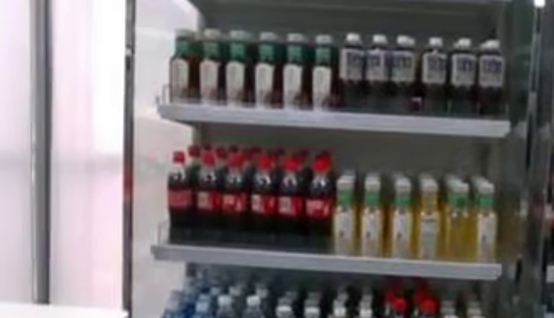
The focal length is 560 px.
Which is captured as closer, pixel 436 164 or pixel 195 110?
pixel 195 110

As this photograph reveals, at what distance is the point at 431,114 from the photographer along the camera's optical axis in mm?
1412

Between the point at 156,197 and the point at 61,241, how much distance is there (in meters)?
0.98

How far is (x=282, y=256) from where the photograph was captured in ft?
4.60

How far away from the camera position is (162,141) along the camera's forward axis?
1.59m

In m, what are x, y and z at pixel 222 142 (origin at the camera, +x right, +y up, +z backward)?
(-0.163, 0.048, -1.818)

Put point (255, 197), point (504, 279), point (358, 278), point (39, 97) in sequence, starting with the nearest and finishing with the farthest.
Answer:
point (504, 279) → point (255, 197) → point (358, 278) → point (39, 97)

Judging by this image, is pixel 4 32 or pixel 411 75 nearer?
pixel 411 75

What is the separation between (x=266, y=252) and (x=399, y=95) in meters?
0.53

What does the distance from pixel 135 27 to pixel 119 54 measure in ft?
3.04

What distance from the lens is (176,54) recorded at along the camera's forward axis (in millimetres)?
1520

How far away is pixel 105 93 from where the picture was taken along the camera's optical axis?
2.32 metres

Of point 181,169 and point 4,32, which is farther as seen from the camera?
point 4,32

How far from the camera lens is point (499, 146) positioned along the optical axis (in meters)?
1.54

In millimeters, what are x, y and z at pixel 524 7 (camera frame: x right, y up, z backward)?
(601, 369, -1301)

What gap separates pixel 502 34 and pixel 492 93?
0.19 meters

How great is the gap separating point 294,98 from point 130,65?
1.301 feet

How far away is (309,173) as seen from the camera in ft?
4.81

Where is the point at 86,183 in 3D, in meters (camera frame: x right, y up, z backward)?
(-0.735, -0.102, -2.346)

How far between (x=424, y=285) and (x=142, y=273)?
2.588 feet

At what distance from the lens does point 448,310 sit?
1.42 metres

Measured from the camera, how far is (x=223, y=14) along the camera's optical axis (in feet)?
5.53

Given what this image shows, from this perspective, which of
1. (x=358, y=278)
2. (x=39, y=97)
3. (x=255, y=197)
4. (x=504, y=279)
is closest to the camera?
(x=504, y=279)
